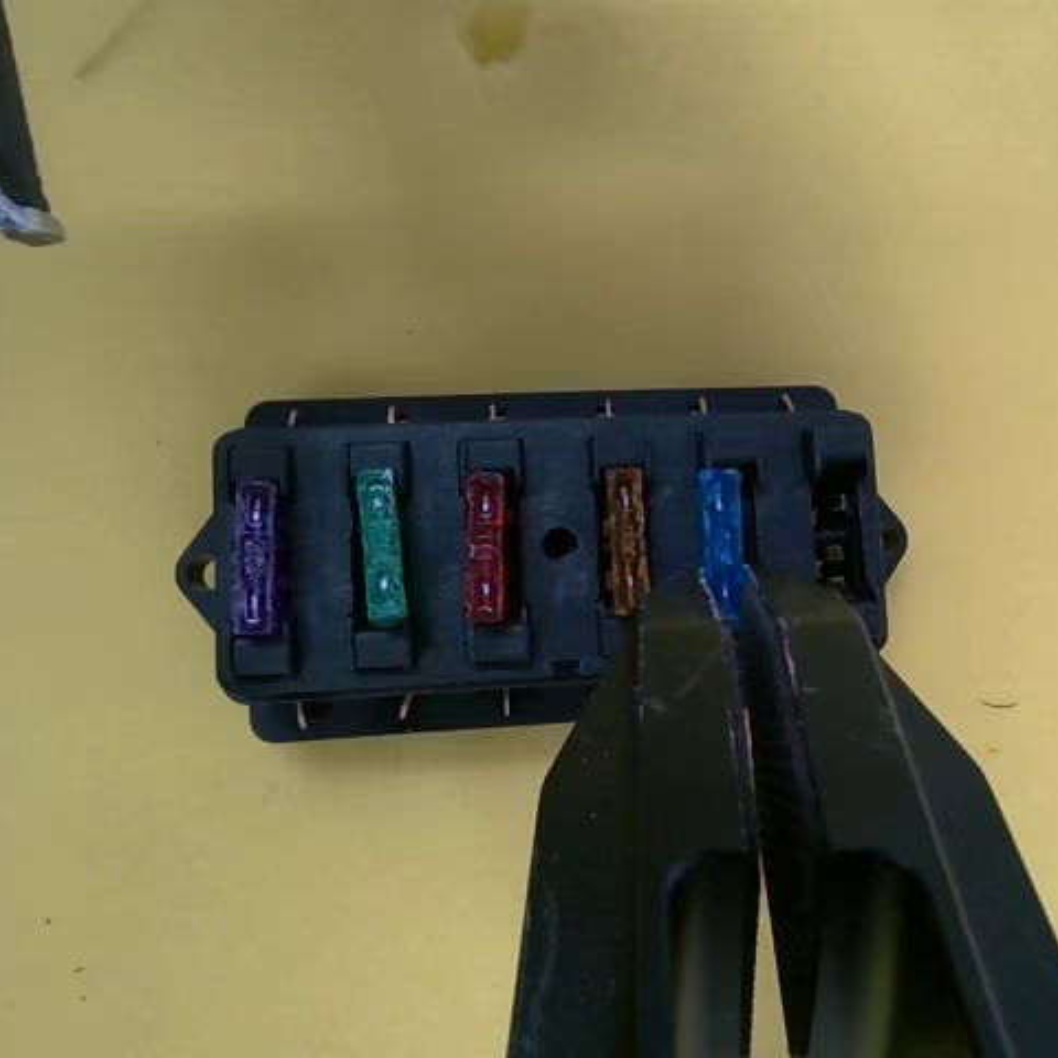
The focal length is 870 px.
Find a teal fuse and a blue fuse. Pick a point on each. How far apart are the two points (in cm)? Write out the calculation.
Teal fuse: at (382, 560), depth ~ 11.2 cm
Blue fuse: at (721, 486), depth ~ 11.4 cm
Difference in the image plane ~ 4.5 cm
Depth difference = 11.4 - 11.2 = 0.2 cm
Total distance = sqrt(difference in the image plane**2 + depth difference**2) = sqrt(4.5**2 + 0.2**2) = 4.5 cm
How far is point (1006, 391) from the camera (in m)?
0.16
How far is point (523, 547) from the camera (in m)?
0.12
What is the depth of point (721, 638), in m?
0.08
